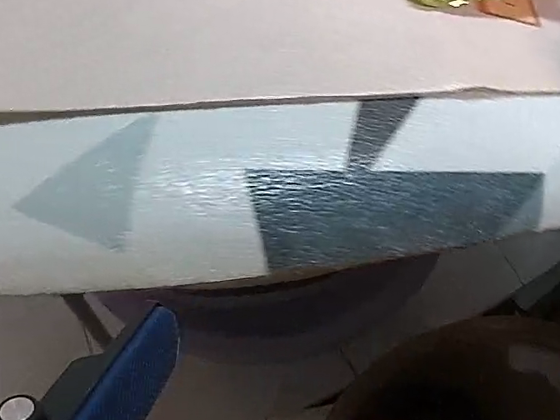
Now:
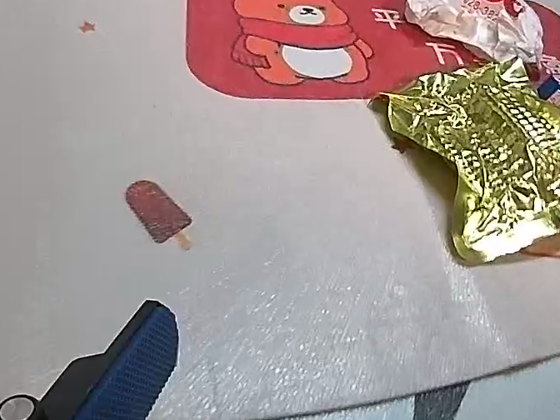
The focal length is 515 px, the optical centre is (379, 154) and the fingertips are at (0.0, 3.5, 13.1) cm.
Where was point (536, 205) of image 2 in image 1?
out of view
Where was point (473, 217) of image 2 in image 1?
out of view
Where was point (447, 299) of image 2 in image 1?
[399, 29]
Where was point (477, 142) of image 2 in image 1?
out of view
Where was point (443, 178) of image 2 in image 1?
out of view
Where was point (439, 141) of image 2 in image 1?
out of view
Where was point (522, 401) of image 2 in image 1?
[477, 125]
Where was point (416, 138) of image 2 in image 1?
out of view
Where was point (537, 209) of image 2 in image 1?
out of view
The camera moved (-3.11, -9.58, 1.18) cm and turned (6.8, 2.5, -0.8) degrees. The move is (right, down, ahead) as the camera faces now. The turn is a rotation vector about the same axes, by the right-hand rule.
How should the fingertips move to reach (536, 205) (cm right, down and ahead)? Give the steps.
Match in image 1: out of view, so can't triangulate
Estimated depth ≈ 26.2 cm
Right of the camera ≈ 8.3 cm
Down from the camera ≈ 2.7 cm
From the fingertips = (right, down, depth) − fingertips = (8.3, 2.7, 26.2) − (0.0, 3.5, 13.1) = (8.3, -0.8, 13.1) cm
Between the fingers? no
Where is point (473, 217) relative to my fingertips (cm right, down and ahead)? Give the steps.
Match in image 1: out of view, so can't triangulate
Estimated depth ≈ 25.4 cm
Right of the camera = (x − centre x) × depth ÷ focal length = (473 − 379) × 25.4 ÷ 515 = 4.6 cm
Down from the camera = (y − centre y) × depth ÷ focal length = (217 − 154) × 25.4 ÷ 515 = 3.1 cm
From the fingertips = (right, down, depth) − fingertips = (4.6, 3.1, 25.4) − (0.0, 3.5, 13.1) = (4.6, -0.4, 12.3) cm
Between the fingers? no
